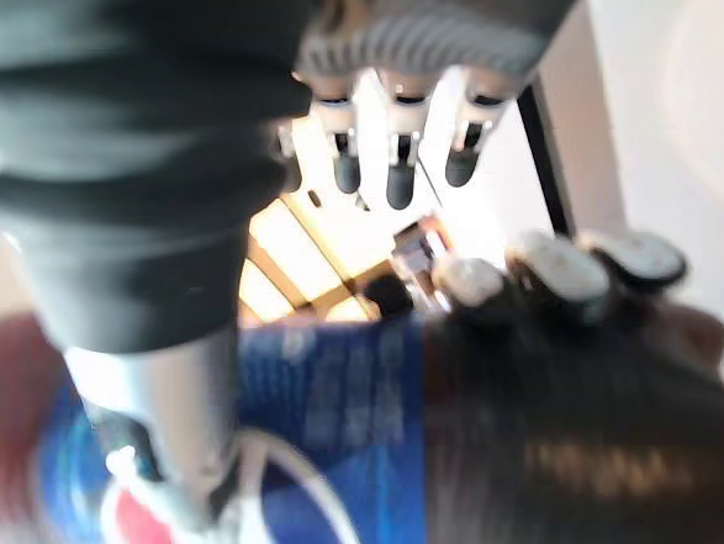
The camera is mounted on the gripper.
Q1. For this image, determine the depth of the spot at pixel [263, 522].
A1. Around 7.8 cm

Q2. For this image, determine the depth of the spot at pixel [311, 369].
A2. Around 9.1 cm

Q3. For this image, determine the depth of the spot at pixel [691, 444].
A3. Around 7.3 cm

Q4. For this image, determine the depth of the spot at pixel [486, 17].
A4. Around 7.2 cm

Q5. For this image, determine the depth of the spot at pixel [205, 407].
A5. Around 6.8 cm

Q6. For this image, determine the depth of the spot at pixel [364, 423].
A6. Around 8.3 cm

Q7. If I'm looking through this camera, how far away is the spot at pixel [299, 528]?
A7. Around 7.7 cm

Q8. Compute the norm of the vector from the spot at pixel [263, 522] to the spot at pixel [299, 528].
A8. Around 0.8 cm

